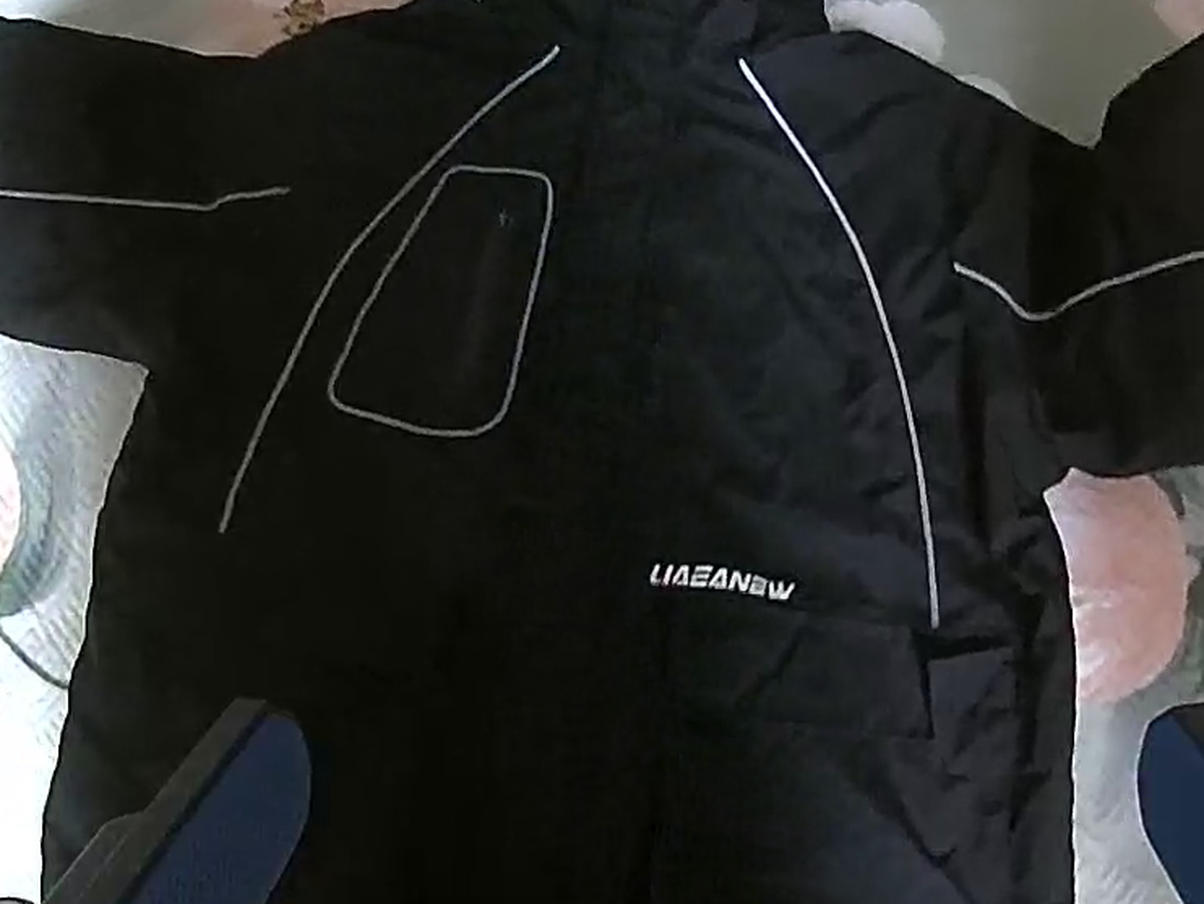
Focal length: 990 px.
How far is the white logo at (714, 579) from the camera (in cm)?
52.3
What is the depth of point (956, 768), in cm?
49.3
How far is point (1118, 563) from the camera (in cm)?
55.2
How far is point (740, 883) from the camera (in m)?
0.468
